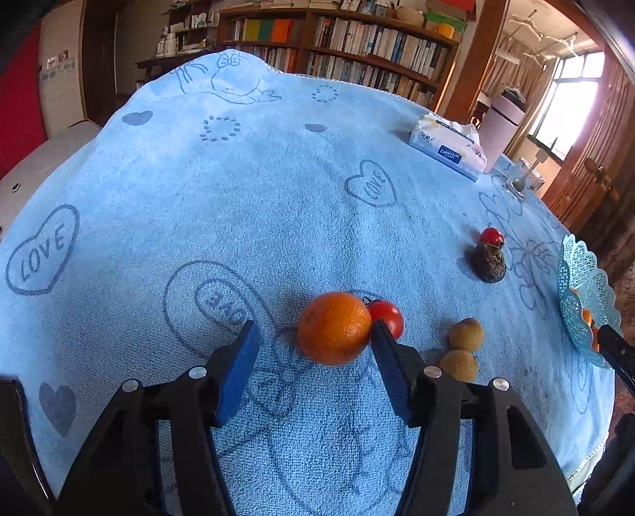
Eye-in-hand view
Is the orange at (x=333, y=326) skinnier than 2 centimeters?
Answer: no
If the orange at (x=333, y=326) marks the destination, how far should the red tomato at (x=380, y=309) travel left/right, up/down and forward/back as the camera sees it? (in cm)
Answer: 2.8 centimeters left, then 0.3 centimeters down, then 2.6 centimeters back
